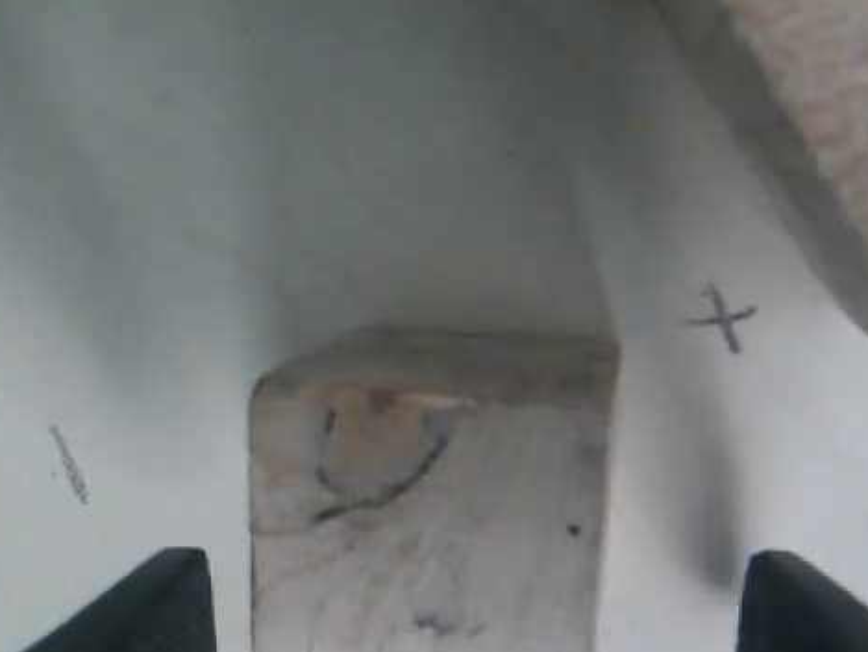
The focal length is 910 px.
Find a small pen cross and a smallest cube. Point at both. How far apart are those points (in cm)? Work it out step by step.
Small pen cross: pixel (724, 319), depth ≈ 12.5 cm
Smallest cube: pixel (428, 549), depth ≈ 9.8 cm
Offset across the image ≈ 4.7 cm
Depth offset = 12.5 - 9.8 = 2.7 cm
Total distance = √(offset across the image² + depth offset²) = √(4.7² + 2.7²) = 5.4 cm
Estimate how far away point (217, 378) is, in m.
0.143
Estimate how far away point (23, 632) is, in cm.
16.1
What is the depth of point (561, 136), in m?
0.125
